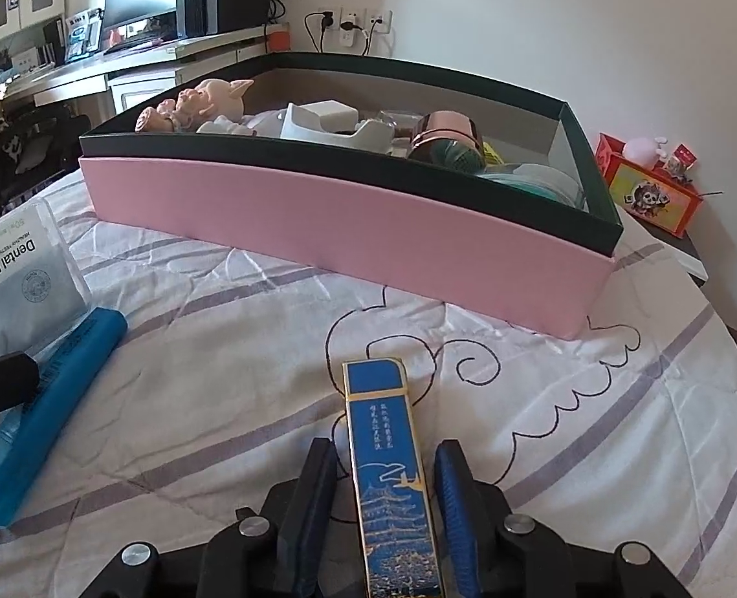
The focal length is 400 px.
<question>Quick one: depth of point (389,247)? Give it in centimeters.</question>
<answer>Around 16.2cm.</answer>
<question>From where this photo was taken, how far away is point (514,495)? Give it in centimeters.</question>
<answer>I'd say 10.6cm.</answer>
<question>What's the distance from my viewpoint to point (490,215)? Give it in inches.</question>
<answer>Roughly 5.4in.</answer>
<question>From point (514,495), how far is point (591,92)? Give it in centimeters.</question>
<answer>Approximately 129.2cm.</answer>
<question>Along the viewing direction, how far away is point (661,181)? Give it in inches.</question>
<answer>It's 34.5in away.</answer>
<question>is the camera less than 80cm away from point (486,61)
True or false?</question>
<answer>false</answer>
